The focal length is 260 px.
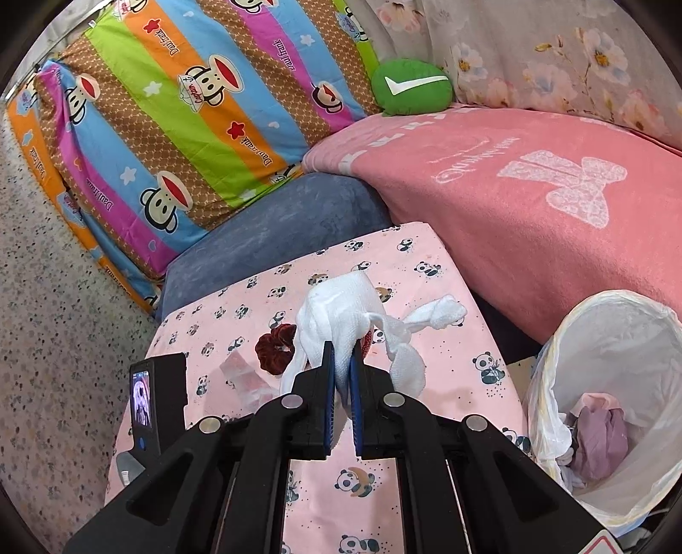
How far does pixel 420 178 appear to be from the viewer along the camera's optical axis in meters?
0.464

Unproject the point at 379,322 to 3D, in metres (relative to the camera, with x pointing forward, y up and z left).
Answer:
(0.138, -0.019, -0.019)

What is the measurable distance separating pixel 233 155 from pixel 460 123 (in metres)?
0.750

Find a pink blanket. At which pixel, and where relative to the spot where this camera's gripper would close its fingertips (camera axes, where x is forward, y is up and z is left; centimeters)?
(533, 204), offset (15.0, 14.8, -25.8)

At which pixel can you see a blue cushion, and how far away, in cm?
(277,221), 70.9 cm

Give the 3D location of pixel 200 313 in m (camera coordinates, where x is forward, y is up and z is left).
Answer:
(0.500, -0.057, 0.301)

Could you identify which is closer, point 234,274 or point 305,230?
point 234,274

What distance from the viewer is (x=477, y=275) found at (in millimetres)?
449

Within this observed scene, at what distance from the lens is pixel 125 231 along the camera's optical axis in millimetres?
678

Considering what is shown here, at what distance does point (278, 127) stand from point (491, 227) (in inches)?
32.20

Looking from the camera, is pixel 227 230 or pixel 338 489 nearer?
pixel 338 489

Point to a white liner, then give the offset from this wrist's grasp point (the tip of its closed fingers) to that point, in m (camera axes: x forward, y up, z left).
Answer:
(554,342), offset (0.050, -0.014, -0.192)

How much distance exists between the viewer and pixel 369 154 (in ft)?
2.105

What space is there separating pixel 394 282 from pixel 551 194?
27.1cm

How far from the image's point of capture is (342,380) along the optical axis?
107mm

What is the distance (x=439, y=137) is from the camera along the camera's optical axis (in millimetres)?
589

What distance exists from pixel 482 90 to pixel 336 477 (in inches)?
46.78

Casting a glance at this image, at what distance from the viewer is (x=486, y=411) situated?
0.611 ft

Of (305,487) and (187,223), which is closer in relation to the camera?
(305,487)

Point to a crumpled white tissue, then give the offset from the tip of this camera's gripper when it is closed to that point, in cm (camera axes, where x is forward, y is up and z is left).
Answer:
(341,315), offset (1.0, 2.1, 0.2)

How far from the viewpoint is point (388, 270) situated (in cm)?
36.6
